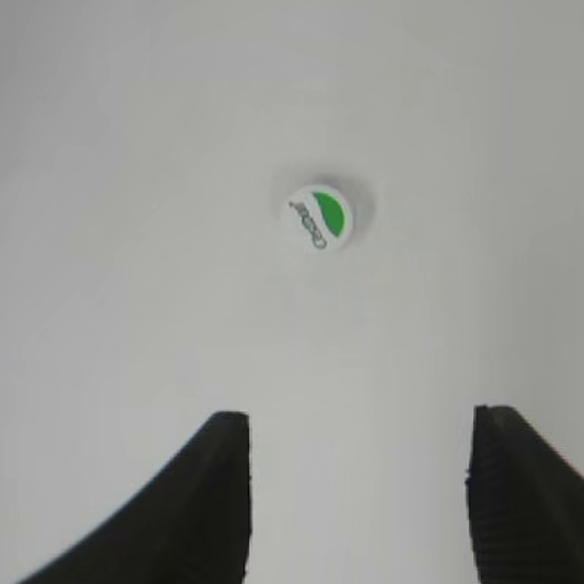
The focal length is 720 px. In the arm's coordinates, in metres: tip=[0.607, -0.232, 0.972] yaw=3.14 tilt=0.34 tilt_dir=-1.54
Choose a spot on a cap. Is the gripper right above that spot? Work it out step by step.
Cap: pixel (322, 217)
Spot straight below the gripper: (359, 334)
Offset right in the picture ≈ -0.015 m
Offset up in the picture ≈ 0.048 m
Picture right, in the arm's axes = (cos(yaw), sin(yaw)) = (cos(3.14), sin(3.14)) = (-1.000, 0.002)
Picture up, in the arm's axes = (-sin(yaw), cos(yaw)) = (-0.002, -1.000)
Move = offset right × picture right + offset up × picture up = -0.015 × (-1.000, 0.002) + 0.048 × (-0.002, -1.000) = (0.015, -0.048) m
Goal = tip + move = (0.607, -0.232) + (0.015, -0.048) = (0.622, -0.280) m
Distance to move = √(0.015² + (-0.048)²) = 0.050 m
Lined up (within 0.02 m)? 0.050 ≥ 0.02, so no
